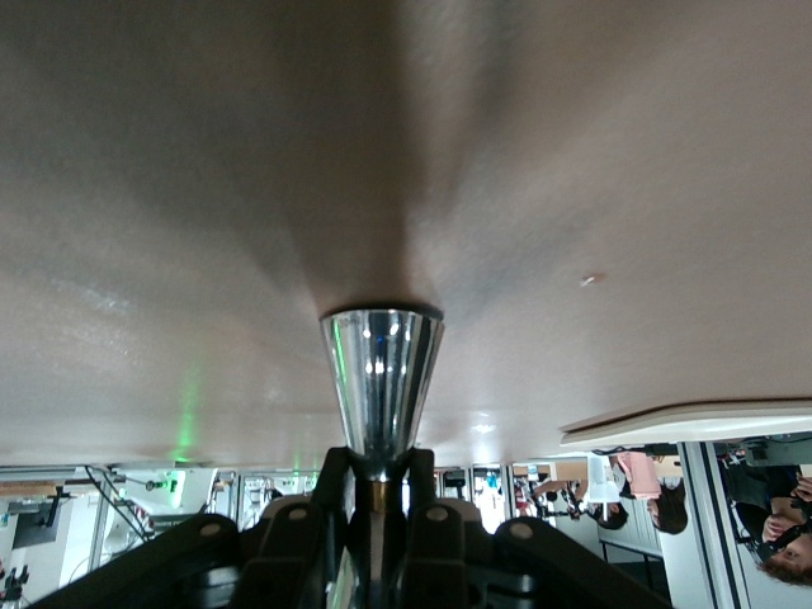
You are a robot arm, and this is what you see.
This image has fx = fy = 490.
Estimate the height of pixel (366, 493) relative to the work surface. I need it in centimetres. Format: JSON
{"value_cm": 5.4}
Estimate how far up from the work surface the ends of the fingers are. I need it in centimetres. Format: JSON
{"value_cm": 5.5}
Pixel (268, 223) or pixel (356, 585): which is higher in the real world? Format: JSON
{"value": "pixel (356, 585)"}
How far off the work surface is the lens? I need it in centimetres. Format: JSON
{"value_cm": 5.1}
